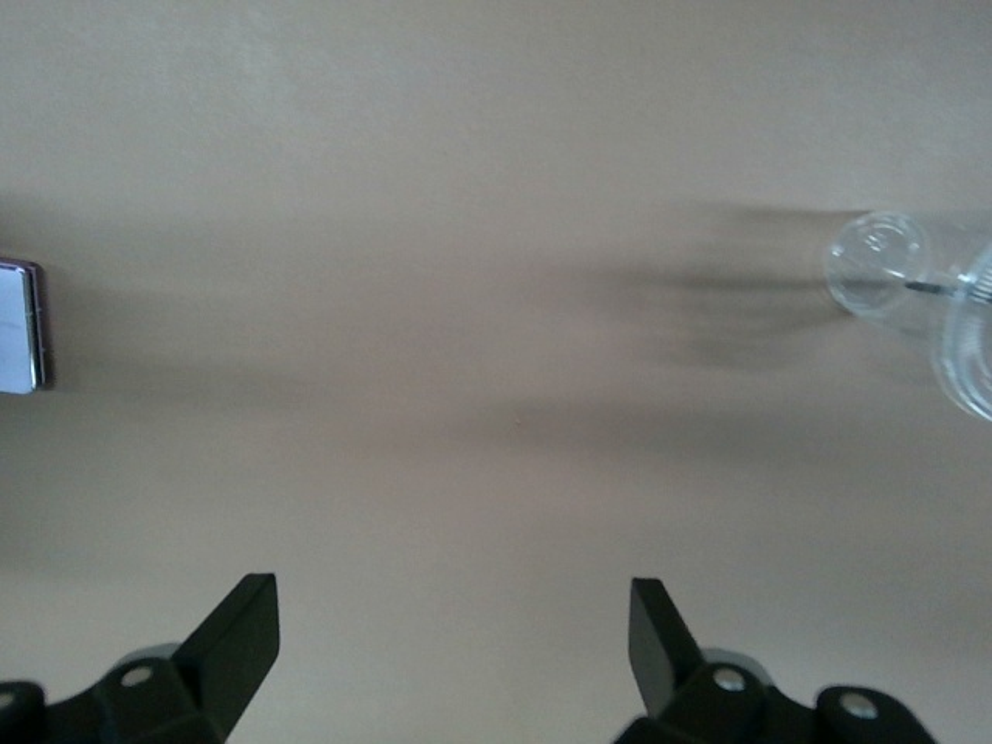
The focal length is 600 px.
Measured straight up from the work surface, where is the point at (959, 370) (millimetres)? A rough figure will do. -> 141
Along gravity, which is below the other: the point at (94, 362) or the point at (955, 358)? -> point at (94, 362)
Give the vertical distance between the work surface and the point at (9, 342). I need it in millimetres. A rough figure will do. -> 18
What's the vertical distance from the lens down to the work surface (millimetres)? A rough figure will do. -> 376
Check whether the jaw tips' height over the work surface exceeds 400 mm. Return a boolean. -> false
